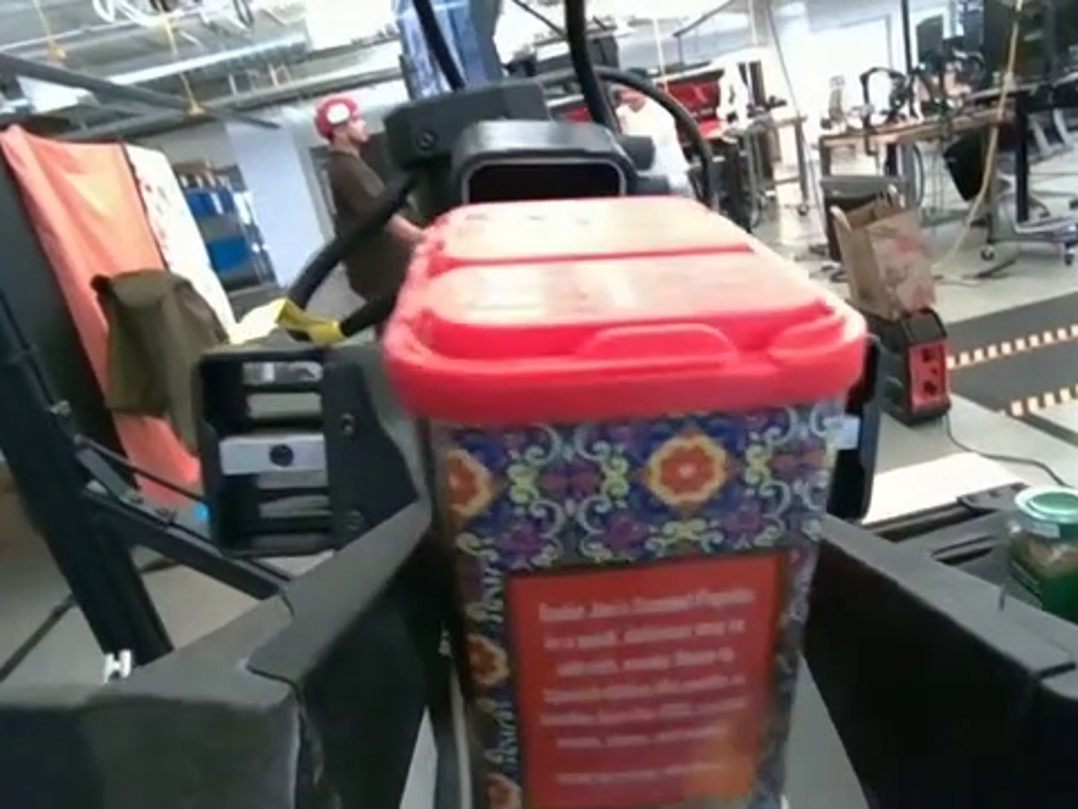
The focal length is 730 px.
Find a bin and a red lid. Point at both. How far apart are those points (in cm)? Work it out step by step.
Bin: at (620, 383), depth ≈ 6.6 cm
Red lid: at (596, 338), depth ≈ 6.8 cm
Gap across the image ≈ 0.5 cm
Depth gap = 6.8 − 6.6 = 0.2 cm
Distance = √(gap across the image² + depth gap²) = √(0.5² + 0.2²) = 0.5 cm
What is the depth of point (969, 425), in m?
2.425
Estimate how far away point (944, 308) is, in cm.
352.5
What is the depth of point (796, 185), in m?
4.828
